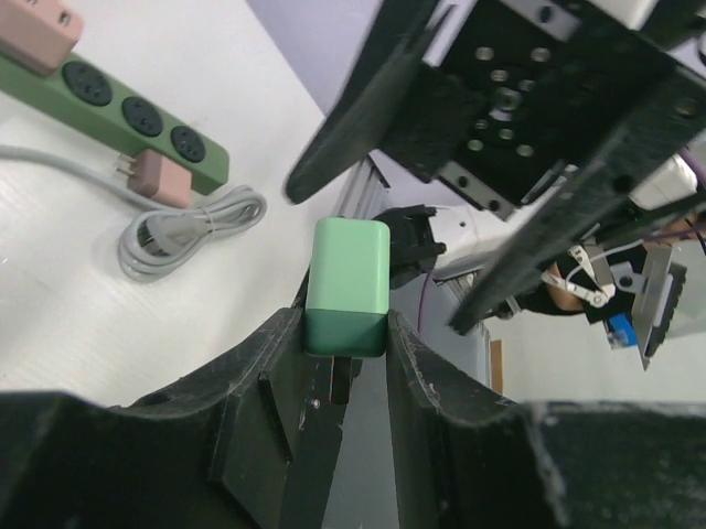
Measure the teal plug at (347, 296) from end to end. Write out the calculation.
Real size ≈ 4.5 cm
Edges: (345, 356), (351, 219)
Apparent size = √((351 − 345)² + (356 − 219)²) = 137 px
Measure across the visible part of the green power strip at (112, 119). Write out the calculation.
Real size ≈ 5.1 cm
Edges: (101, 141), (129, 88)
Apparent size = √((129 − 101)² + (141 − 88)²) = 60 px
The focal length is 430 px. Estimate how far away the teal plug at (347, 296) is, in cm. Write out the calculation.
Distance = focal length × real size ÷ apparent size = 430 × 4.5 ÷ 137 = 14.1 cm
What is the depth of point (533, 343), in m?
2.74
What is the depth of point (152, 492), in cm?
4.7
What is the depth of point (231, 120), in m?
0.51
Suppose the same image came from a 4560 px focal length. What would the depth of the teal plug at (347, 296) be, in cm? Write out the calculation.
Distance = focal length × real size ÷ apparent size = 4560 × 4.5 ÷ 137 = 149.8 cm
